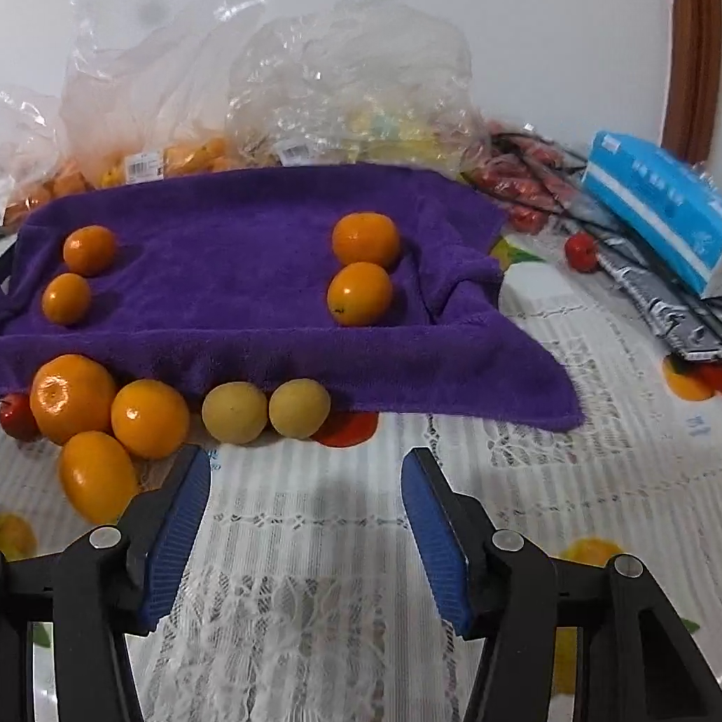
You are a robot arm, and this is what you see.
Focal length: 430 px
Input: Distance from camera: which is greater, the yellow-brown round fruit at (235,411) or the purple towel at (212,290)?
(a) the yellow-brown round fruit
(b) the purple towel
Output: (b) the purple towel
Input: The yellow-brown round fruit at (235,411) width in cm?
Output: 2.7 cm
Input: What distance is the small red fruit at (14,414) from the camera at?
(a) 36.2 cm
(b) 18.0 cm
Output: (b) 18.0 cm
Input: Estimate the true distance between the purple towel at (212,290) and the yellow-brown round fruit at (235,411).
(a) 11.0 cm
(b) 19.1 cm
Output: (a) 11.0 cm
